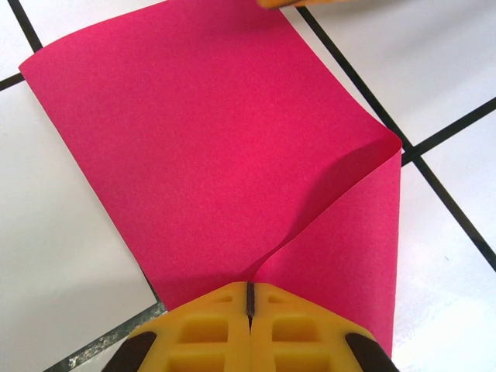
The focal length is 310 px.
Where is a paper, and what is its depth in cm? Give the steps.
Location: (235, 166)
Endpoints: (132, 251), (363, 110)
Size in the image = sqrt((363 - 132)^2 + (251 - 110)^2) = 271 px
Physical size: about 9.6 cm
Distance from the camera = focal length * physical size / size in the image = 310 * 9.6 / 271 = 11.0 cm
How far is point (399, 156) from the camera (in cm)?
10.8
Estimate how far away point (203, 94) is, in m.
0.113
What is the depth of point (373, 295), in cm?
9.5
